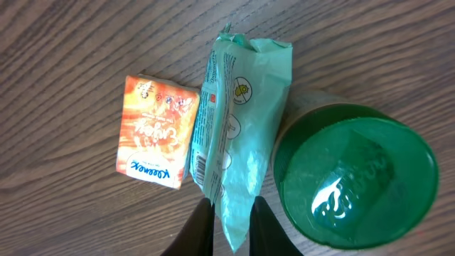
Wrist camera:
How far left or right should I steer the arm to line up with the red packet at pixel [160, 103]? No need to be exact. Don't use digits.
left: five centimetres
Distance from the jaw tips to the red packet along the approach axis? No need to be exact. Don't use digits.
eight centimetres
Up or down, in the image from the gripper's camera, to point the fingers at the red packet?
up
